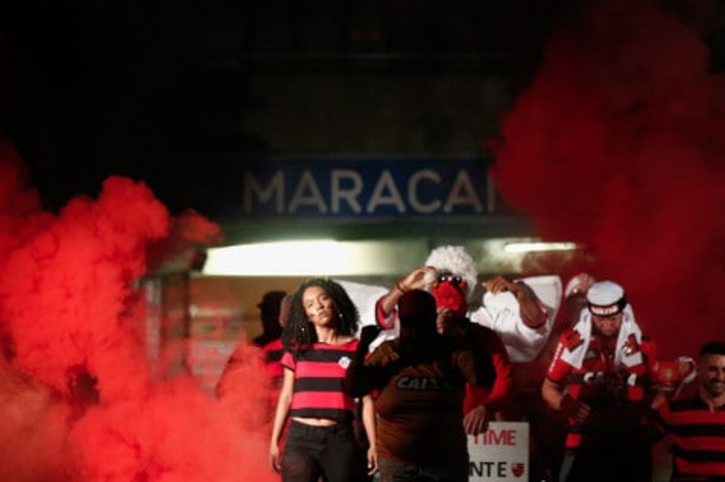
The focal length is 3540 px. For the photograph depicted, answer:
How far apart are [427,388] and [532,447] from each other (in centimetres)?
407

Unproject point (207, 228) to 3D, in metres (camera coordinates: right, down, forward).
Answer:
(-1.13, -0.09, 25.77)

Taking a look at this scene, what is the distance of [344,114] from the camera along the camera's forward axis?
30.6 m

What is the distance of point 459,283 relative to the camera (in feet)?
71.5

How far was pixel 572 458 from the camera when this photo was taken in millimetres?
20993

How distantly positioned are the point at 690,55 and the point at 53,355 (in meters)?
7.73

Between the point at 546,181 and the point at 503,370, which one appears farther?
the point at 546,181

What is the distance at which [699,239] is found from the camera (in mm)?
27552

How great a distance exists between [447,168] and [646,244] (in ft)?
10.5

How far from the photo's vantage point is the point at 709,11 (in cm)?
2912

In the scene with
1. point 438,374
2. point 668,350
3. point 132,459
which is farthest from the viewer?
point 668,350

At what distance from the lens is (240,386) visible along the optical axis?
22.3m

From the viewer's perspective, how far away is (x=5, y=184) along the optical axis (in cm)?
2330

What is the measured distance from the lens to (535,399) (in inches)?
953

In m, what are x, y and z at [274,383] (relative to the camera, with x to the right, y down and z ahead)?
(-0.55, 0.90, 22.24)

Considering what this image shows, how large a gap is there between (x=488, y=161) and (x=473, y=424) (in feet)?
31.3

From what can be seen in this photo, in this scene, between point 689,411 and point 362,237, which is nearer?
point 689,411

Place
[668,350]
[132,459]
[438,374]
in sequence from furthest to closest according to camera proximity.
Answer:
1. [668,350]
2. [132,459]
3. [438,374]

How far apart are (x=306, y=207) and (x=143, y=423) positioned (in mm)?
8043

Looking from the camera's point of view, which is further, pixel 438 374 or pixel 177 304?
pixel 177 304

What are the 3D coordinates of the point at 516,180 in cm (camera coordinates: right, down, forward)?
(129, -51, 2975)

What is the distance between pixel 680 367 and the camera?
24026 millimetres

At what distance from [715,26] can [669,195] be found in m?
2.26
